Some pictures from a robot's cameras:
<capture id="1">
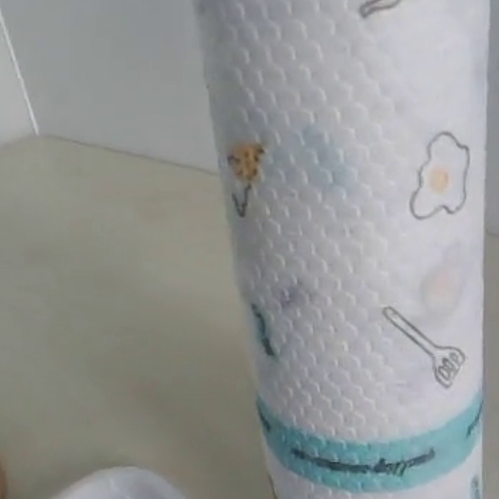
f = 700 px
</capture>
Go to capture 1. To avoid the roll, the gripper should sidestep left.
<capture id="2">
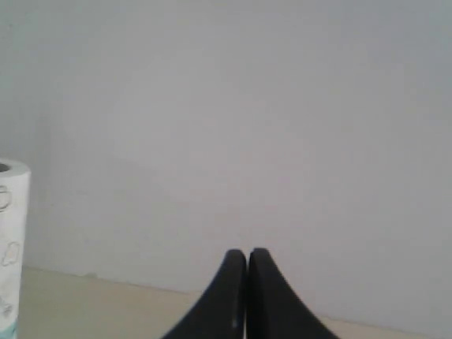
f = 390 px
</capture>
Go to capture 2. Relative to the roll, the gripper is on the right.
